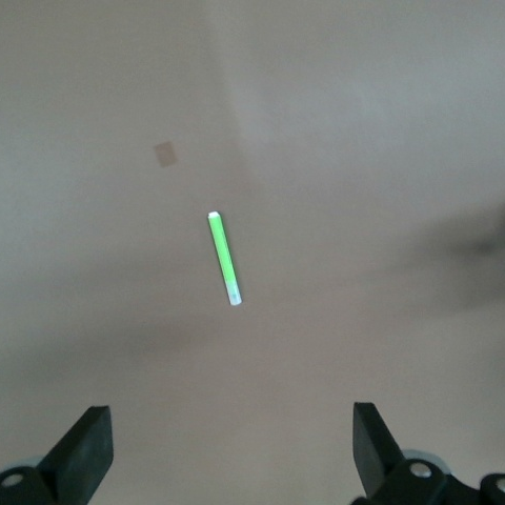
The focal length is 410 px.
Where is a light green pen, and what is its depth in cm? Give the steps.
Pixel: (213, 218)
Opposite edges: (212, 211), (236, 304)
Span in pixels = √((236 - 212)² + (304 - 211)²) = 96 px
Actual span ≈ 13.5 cm
Distance = focal length · actual span / span in pixels = 410 · 13.5 / 96 = 57.7 cm
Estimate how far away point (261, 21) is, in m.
0.52
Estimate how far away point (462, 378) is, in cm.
62.7
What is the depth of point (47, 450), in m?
0.60
